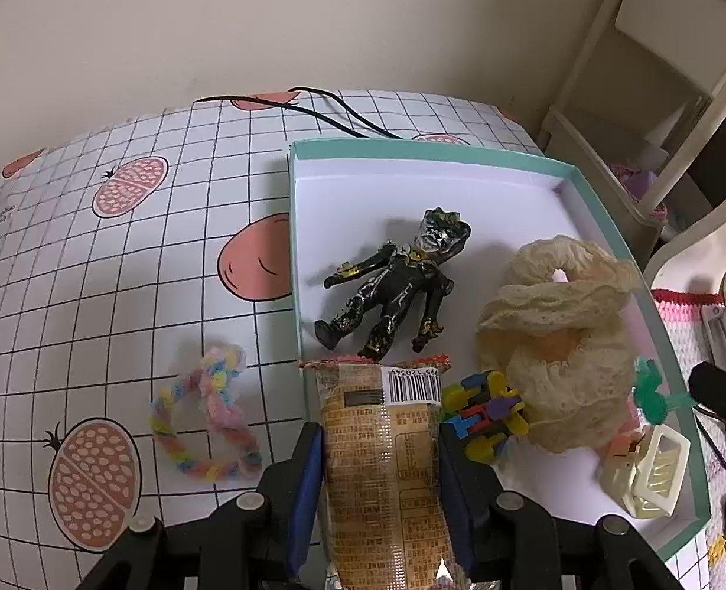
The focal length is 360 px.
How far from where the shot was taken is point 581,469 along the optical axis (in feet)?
0.510

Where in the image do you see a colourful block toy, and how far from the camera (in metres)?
(487,414), 0.130 metres

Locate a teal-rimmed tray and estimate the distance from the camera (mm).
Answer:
[425,149], 243 mm

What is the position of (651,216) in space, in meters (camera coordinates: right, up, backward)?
(0.297, 0.094, -0.285)

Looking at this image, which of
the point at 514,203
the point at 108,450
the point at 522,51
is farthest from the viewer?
the point at 522,51

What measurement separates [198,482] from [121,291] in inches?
4.79

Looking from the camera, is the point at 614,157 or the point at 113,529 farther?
the point at 614,157

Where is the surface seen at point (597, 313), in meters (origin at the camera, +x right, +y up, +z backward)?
(0.106, -0.006, -0.141)

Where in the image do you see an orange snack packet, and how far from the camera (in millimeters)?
(383, 485), 99 millimeters

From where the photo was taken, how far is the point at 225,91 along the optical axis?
338mm

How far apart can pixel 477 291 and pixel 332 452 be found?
139 mm

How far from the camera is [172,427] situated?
0.148 m

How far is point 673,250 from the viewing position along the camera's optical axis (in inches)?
8.24

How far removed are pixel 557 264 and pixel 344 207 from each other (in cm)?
13.5

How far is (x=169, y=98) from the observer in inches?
12.66

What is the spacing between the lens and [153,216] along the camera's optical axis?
21.8cm

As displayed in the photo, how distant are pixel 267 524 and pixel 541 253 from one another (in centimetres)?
18.0

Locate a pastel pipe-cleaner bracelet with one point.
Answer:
(212, 420)

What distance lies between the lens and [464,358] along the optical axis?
18.3 cm

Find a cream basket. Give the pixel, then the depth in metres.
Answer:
(652, 476), 0.132 metres

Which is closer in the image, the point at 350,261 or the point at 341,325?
the point at 341,325

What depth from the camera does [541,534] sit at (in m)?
0.057
